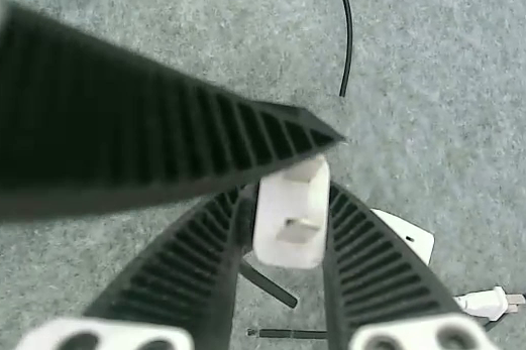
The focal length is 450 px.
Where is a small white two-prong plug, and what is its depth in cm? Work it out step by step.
Position in the image: (491, 304)
Opposite edges: (488, 290), (495, 320)
Apparent size = √((495 − 488)² + (320 − 290)²) = 31 px
Real size ≈ 2.0 cm
Depth = focal length × real size / apparent size = 450 × 2.0 / 31 = 29.0 cm
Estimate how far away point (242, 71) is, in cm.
25.9
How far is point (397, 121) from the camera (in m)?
0.297
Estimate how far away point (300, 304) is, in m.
0.254
